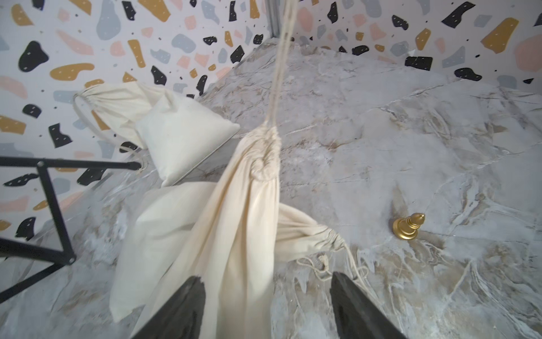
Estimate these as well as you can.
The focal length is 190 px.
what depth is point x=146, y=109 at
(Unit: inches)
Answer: About 15.0 inches.
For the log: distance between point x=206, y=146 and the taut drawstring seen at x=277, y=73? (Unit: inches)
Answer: About 11.2 inches.
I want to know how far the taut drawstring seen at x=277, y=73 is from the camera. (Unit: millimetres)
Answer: About 505 millimetres.
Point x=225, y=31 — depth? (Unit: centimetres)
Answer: About 52.7 centimetres.
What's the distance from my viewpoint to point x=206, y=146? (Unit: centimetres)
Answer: About 36.7 centimetres.
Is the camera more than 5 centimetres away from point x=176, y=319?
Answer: Yep.
